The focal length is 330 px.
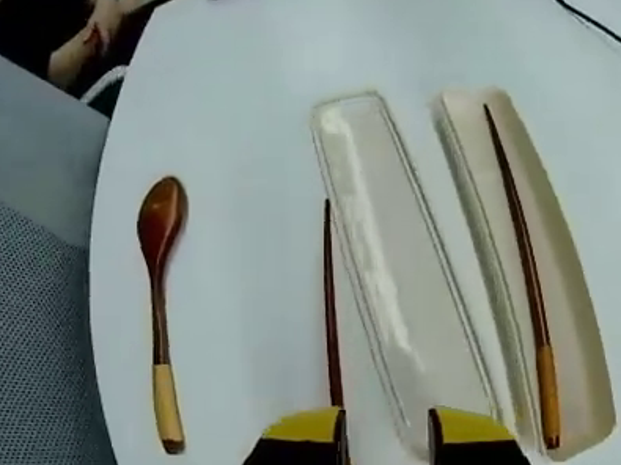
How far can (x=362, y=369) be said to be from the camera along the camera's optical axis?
160 millimetres

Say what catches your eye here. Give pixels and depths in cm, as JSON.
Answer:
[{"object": "white table", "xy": [615, 99], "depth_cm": 20.0}, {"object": "wooden spoon", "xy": [158, 303], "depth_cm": 19.3}]

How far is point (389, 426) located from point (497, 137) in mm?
191

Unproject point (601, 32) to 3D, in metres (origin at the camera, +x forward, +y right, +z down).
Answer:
(0.245, 0.351, -0.283)

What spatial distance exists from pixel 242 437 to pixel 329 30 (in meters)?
0.33

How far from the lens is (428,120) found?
8.44 inches

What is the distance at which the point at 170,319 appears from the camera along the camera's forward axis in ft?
0.63

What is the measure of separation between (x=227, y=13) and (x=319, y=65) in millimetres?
188

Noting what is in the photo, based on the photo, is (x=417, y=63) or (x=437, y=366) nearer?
(x=437, y=366)

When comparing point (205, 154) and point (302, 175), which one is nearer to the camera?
point (302, 175)

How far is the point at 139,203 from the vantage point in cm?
23.4

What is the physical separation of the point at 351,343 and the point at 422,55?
237 mm

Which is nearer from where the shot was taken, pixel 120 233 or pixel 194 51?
pixel 120 233

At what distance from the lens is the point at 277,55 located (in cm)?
27.3

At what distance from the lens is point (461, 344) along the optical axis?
15.4 cm

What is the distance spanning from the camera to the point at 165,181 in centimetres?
22.6

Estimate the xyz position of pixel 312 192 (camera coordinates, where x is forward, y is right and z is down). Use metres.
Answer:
(0.207, 0.001, -0.025)

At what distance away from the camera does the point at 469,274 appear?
168 millimetres
